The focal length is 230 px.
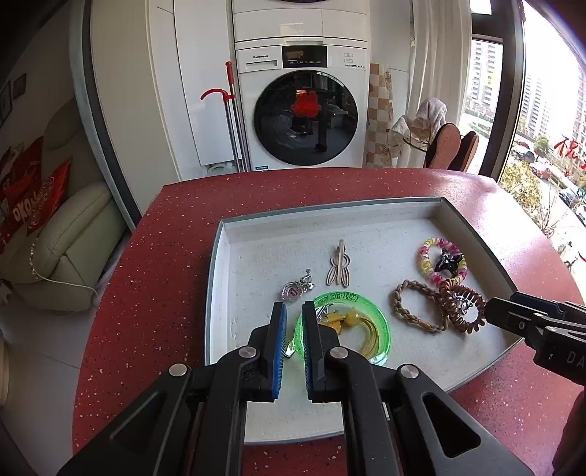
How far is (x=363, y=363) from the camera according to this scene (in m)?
0.071

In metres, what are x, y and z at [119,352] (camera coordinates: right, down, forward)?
(-0.182, 0.106, 0.164)

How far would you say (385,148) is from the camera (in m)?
1.114

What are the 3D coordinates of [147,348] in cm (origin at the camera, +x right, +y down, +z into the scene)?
(-14.4, 9.5, 17.1)

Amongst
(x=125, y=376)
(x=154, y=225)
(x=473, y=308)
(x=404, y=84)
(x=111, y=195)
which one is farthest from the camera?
(x=404, y=84)

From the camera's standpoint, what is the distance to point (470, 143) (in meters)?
0.607

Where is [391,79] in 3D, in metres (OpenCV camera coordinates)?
(0.518, -0.919, 0.877)

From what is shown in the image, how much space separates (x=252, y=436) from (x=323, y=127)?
1142 millimetres

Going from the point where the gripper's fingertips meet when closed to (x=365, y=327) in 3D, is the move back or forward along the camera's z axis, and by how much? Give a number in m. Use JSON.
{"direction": "forward", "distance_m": 0.047}

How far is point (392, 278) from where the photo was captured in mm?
211

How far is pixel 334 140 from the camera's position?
1.037 meters

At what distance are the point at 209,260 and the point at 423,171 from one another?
416 mm

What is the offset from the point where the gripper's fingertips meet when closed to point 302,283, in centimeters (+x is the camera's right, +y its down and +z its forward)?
(0.7, -0.4, 8.0)

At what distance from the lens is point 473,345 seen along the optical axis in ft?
0.490

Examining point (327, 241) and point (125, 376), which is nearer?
point (125, 376)

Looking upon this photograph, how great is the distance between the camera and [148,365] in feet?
0.520

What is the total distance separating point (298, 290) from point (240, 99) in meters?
0.995

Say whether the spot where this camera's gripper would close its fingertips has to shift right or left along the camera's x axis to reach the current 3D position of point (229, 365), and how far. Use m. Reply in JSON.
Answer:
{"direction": "left", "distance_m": 0.023}

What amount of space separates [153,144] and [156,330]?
781mm

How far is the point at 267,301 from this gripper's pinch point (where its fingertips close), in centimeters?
7.7

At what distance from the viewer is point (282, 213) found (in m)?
0.244

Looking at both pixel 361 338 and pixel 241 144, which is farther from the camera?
pixel 241 144

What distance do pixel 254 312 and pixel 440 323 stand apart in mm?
172

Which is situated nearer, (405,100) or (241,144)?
(241,144)

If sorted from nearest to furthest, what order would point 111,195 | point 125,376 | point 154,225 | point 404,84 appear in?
point 125,376 < point 154,225 < point 111,195 < point 404,84

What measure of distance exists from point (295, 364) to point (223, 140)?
1104 millimetres

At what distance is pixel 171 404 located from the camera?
0.047 meters
